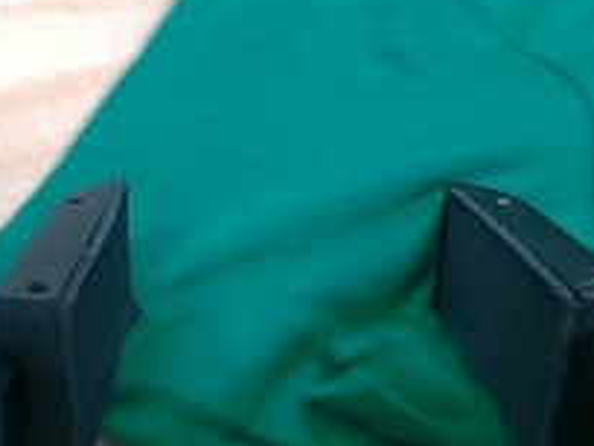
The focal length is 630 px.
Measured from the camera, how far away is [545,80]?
4.72 inches

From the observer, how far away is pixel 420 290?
10.1 centimetres

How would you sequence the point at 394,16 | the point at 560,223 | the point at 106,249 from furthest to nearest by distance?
the point at 394,16 > the point at 560,223 > the point at 106,249

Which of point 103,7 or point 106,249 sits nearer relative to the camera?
point 106,249

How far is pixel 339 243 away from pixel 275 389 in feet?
0.080

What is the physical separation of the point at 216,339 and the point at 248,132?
38mm

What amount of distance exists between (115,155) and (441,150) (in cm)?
5.5

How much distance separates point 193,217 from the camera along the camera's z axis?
0.330ft

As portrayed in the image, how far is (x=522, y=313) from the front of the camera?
0.080 metres

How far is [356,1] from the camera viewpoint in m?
0.131

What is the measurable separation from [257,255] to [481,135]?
1.72 inches

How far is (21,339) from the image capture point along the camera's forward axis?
0.217ft

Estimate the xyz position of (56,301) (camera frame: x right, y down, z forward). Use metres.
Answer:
(-0.026, 0.008, 0.066)

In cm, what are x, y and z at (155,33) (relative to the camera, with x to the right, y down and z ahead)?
(-2.9, -3.9, 12.5)

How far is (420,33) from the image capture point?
0.127 meters

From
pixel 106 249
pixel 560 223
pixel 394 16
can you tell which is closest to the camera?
pixel 106 249

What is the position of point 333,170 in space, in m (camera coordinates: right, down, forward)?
(0.006, -0.009, 0.105)

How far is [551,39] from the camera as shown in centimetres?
12.8

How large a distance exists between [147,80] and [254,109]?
2.1cm

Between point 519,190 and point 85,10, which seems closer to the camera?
point 519,190

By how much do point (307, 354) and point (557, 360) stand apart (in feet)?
0.112

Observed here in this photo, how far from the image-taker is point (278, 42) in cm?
12.3

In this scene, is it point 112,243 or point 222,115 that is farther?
point 222,115
